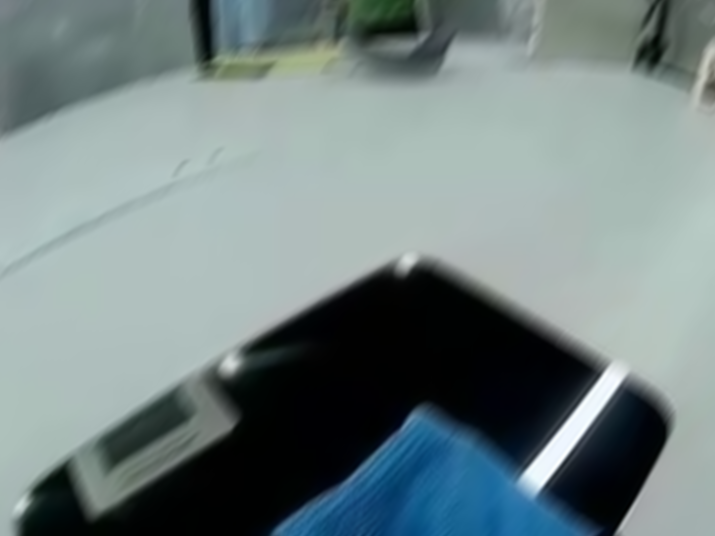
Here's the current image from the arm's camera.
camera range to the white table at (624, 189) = 372 mm
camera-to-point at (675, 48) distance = 1525 mm
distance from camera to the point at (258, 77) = 744 mm
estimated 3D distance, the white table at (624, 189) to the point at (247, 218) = 313 mm
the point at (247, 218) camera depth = 314 mm
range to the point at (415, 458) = 130 mm
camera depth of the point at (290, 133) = 468 mm
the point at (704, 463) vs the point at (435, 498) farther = the point at (704, 463)
